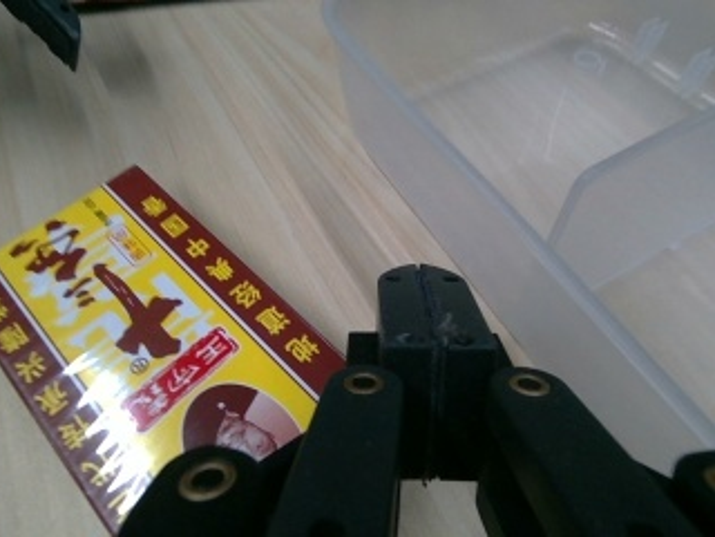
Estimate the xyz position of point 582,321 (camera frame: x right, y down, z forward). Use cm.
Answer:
(4.3, 1.0, 9.2)

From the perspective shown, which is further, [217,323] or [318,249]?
[318,249]

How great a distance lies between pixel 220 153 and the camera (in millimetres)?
186

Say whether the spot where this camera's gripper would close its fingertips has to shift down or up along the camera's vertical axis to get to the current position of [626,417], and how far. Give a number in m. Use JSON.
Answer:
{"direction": "down", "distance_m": 0.024}

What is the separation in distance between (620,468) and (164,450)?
0.292 feet

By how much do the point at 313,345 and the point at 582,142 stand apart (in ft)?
0.429

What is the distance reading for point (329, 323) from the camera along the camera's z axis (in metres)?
0.145

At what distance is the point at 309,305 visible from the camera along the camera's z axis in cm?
14.9

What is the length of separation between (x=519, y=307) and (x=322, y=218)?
0.245ft

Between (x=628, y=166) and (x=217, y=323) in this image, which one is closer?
(x=628, y=166)

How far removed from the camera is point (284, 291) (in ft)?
0.498

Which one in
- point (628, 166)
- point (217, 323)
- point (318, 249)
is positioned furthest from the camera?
point (318, 249)

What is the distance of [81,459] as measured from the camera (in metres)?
0.104

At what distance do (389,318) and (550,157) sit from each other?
12.4 cm

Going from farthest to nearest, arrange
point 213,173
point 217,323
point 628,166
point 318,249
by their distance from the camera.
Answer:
point 213,173, point 318,249, point 217,323, point 628,166

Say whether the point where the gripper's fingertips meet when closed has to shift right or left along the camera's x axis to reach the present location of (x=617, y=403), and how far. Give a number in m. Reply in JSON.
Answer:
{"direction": "right", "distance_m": 0.043}

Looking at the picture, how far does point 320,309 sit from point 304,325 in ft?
0.092

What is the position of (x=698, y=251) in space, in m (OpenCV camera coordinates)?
(0.108, -0.005, 0.150)

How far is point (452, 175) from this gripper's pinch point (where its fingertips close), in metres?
0.030

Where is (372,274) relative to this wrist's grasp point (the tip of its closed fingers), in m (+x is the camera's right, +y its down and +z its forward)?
(-0.007, -0.005, 0.041)

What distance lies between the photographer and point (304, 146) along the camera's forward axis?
0.609 feet

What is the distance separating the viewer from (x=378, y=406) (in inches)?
2.54

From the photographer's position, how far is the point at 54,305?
0.125 m

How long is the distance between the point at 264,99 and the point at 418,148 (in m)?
0.103

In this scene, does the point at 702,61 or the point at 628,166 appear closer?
the point at 628,166

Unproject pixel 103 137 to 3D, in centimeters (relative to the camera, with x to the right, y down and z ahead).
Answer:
(-10.1, -5.2, 19.5)

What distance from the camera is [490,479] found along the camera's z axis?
71mm
